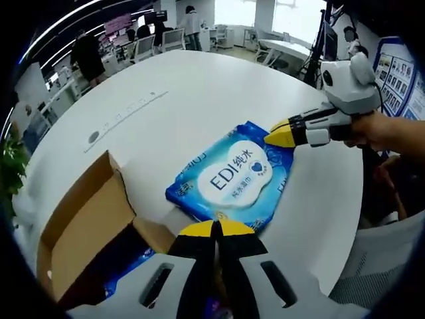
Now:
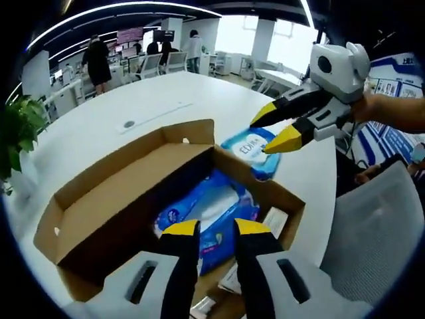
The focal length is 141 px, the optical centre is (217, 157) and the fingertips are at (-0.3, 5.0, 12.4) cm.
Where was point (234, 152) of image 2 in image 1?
[198, 191]
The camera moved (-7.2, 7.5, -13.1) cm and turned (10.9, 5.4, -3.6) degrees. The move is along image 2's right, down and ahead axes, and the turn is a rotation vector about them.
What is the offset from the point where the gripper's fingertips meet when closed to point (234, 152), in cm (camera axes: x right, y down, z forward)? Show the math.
Same point in image 1: (198, 191)
Lens distortion: small
With the camera's turn undone = (198, 191) rotated by (-10.9, -5.4, 3.6) degrees = (179, 220)
Parallax in y = 220 − 152 = 68 px
Pixels from centre = 220 − 157 = 63 px
Depth = (focal length × move down − pixels from centre × move ahead) ÷ parallax = (141 × 7.5 − 63 × (-13.1)) ÷ 68 = (1057.5 − (-825.3)) ÷ 68 = 1882.8 ÷ 68 = 27.7 cm
Right of the camera = (x − centre x) × depth ÷ focal length = (234 − 217) × 27.7 ÷ 141 = 3.3 cm
Down from the camera = (y − centre y) × depth ÷ focal length = (152 − 157) × 27.7 ÷ 141 = -1.0 cm
Offset = (right, down, depth) − fingertips = (3.3, -1.0, 27.7) − (-0.3, 5.0, 12.4) = (3.6, -6.0, 15.3) cm
Is that point where the fingertips would close? no
